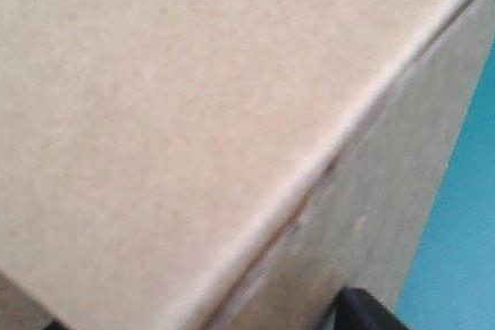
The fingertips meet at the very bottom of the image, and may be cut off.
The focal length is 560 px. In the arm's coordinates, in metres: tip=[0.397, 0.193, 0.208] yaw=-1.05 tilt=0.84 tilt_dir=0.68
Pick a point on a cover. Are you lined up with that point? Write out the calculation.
Cover: at (189, 103)
Spot straight below the gripper: (227, 326)
Offset right in the image ≈ 0.003 m
Offset up in the image ≈ 0.020 m
Image right, in the arm's axes = (cos(yaw), sin(yaw)) = (cos(-1.05), sin(-1.05)) = (0.498, -0.867)
Image up, in the arm's axes = (-sin(yaw), cos(yaw)) = (0.867, 0.498)
Move = offset right × image right + offset up × image up = 0.003 × (0.498, -0.867) + 0.020 × (0.867, 0.498) = (0.019, 0.007) m
Goal = tip + move = (0.397, 0.193) + (0.019, 0.007) = (0.416, 0.200) m
Distance to move = √(0.019² + 0.007²) = 0.02025 m
Lined up (within 0.02 m)? 0.02025 ≥ 0.02, so no
